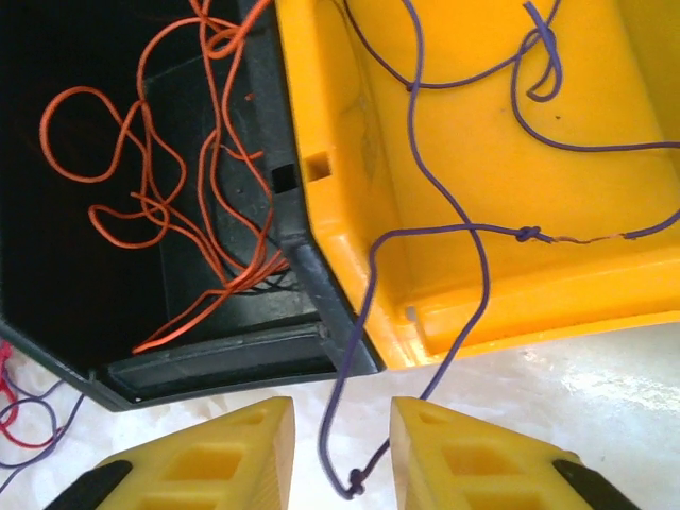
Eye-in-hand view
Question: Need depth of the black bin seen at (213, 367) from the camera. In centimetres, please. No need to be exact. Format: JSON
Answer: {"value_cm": 15}

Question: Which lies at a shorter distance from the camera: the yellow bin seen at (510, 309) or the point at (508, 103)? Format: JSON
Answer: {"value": "yellow bin seen at (510, 309)"}

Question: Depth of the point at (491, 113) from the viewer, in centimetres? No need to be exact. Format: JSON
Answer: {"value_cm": 17}

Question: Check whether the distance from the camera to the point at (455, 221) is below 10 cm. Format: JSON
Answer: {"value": false}

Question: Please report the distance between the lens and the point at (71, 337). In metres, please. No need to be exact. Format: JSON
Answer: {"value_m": 0.16}

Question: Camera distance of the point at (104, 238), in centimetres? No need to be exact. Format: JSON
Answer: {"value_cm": 18}

